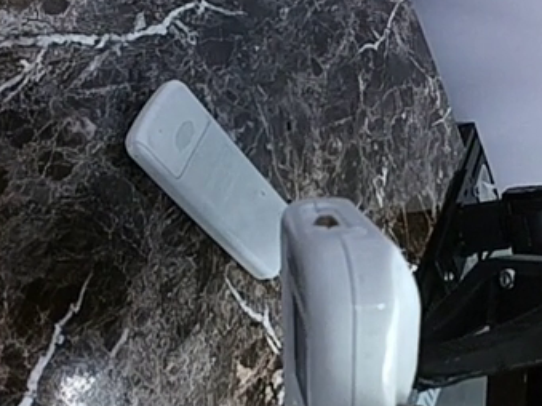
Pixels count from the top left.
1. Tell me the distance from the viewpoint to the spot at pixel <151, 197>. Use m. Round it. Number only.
0.30
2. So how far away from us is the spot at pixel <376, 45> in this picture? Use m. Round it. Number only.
0.55
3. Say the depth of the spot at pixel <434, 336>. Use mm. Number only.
147
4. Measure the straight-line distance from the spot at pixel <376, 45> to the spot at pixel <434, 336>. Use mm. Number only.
457
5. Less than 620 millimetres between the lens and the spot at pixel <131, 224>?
Yes
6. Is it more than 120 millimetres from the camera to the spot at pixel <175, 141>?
Yes
